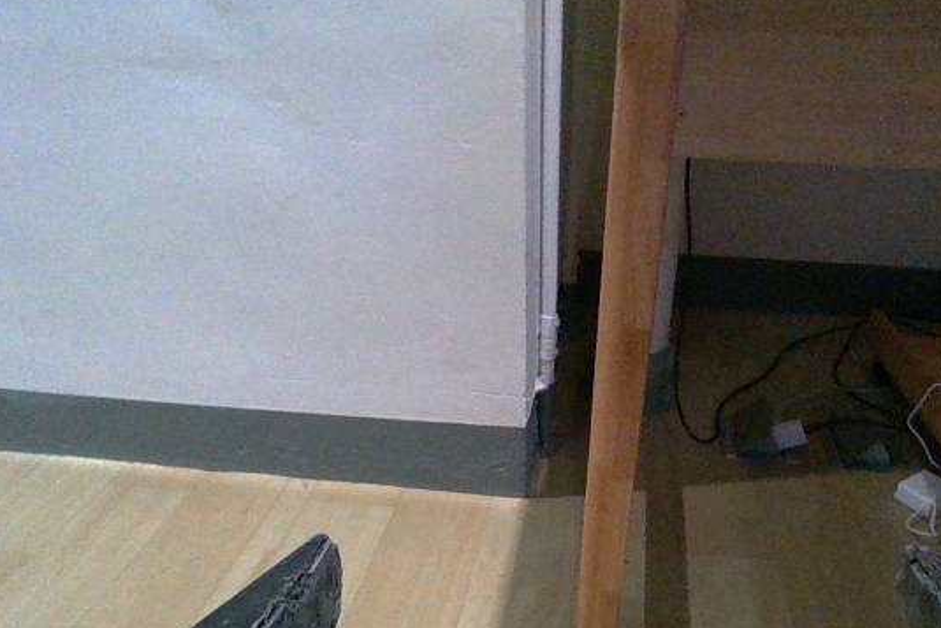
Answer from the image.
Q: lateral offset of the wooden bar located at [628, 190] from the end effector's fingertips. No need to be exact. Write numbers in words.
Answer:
Right: four centimetres.
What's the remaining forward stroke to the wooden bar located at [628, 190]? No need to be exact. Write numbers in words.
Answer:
Thirty-six centimetres.
